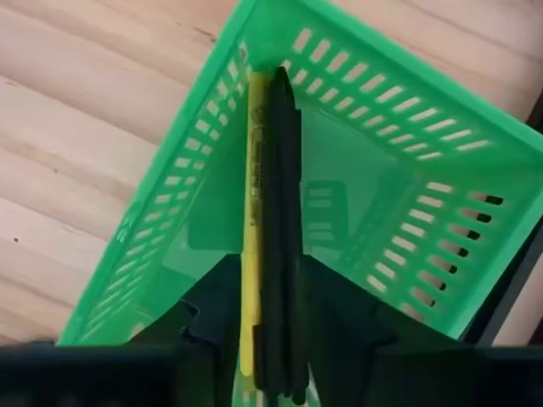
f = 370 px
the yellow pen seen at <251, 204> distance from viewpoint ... 14.3 centimeters
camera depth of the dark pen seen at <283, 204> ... 14.1 centimeters
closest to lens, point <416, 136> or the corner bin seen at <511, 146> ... The corner bin seen at <511, 146>
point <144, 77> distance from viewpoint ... 15.8 centimeters
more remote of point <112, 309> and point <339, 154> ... Point <339, 154>
